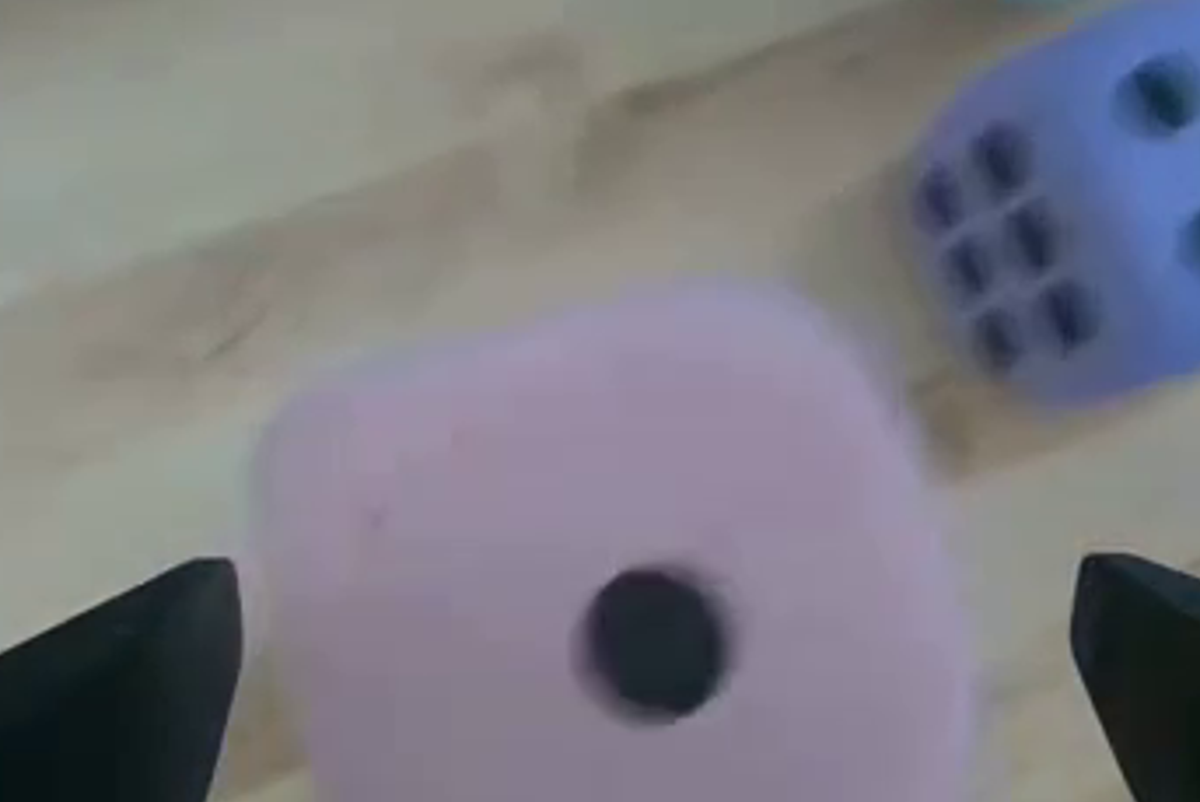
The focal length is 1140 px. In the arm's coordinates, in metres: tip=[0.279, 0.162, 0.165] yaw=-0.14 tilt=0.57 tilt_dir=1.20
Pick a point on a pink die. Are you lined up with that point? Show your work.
Pink die: at (620, 639)
Where the gripper would land: (643, 588)
Gap right in the picture ≈ -0.003 m
Gap up in the picture ≈ -0.006 m
Picture right, in the arm's axes = (cos(yaw), sin(yaw)) = (cos(-0.14), sin(-0.14)) = (0.990, -0.140)
Picture up, in the arm's axes = (-sin(yaw), cos(yaw)) = (0.140, 0.990)
Move = gap right × picture right + gap up × picture up = -0.003 × (0.990, -0.140) + (-0.006) × (0.140, 0.990) = (-0.004, -0.006) m
New position = tip + move = (0.279, 0.162) + (-0.004, -0.006) = (0.275, 0.156) m
Length of the move = √((-0.004)² + (-0.006)²) = 0.007 m
Lined up (within 0.02 m)? 0.007 < 0.02, so yes
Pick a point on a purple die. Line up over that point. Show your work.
Purple die: at (1166, 187)
Where the gripper would land: (643, 588)
Gap right in the picture ≈ 0.128 m
Gap up in the picture ≈ 0.084 m
Picture right, in the arm's axes = (cos(yaw), sin(yaw)) = (cos(-0.14), sin(-0.14)) = (0.990, -0.140)
Picture up, in the arm's axes = (-sin(yaw), cos(yaw)) = (0.140, 0.990)
Move = gap right × picture right + gap up × picture up = 0.128 × (0.990, -0.140) + 0.084 × (0.140, 0.990) = (0.138, 0.065) m
New position = tip + move = (0.279, 0.162) + (0.138, 0.065) = (0.417, 0.227) m
Length of the move = √(0.138² + 0.065²) = 0.153 m
Already lined up (within 0.02 m)? 0.153 ≥ 0.02, so no
